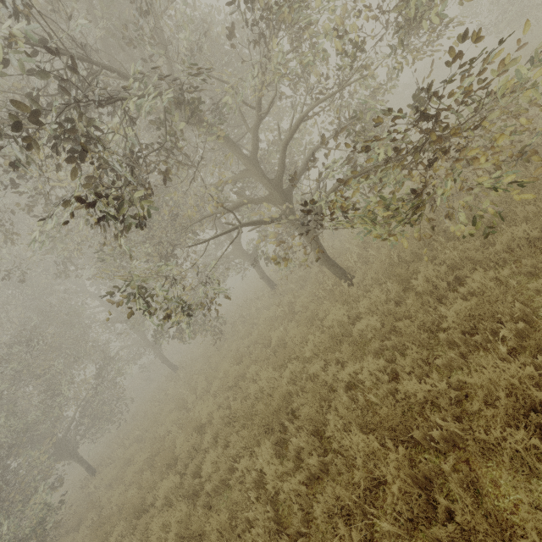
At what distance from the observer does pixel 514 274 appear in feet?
13.8

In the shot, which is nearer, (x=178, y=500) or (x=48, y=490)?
(x=178, y=500)

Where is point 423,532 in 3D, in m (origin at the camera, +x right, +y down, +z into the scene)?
(1.56, 2.68, 2.78)

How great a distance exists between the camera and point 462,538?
7.72 feet

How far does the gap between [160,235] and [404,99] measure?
25.1 metres

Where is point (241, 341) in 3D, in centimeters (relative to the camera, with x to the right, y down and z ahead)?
(-126, 305, 1167)

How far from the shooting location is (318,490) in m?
4.04

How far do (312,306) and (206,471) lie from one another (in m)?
4.88

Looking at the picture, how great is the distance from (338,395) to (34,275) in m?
15.8

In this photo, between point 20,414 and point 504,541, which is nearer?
point 504,541

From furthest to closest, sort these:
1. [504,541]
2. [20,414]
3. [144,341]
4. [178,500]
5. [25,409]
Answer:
[144,341]
[25,409]
[20,414]
[178,500]
[504,541]

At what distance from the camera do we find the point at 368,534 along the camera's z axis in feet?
8.91

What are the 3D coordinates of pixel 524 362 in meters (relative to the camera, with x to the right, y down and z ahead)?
(2.74, 0.98, 2.93)

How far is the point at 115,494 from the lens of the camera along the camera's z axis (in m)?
8.86

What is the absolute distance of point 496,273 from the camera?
3891 millimetres

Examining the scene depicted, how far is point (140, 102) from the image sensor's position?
357 centimetres

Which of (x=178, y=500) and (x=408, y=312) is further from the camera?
(x=178, y=500)

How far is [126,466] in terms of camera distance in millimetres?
10891

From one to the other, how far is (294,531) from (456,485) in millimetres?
2362

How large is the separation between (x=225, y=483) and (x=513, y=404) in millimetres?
5549

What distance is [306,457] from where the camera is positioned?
14.0ft

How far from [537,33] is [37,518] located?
27353 millimetres

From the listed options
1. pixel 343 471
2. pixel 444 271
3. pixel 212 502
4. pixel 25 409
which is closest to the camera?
pixel 343 471
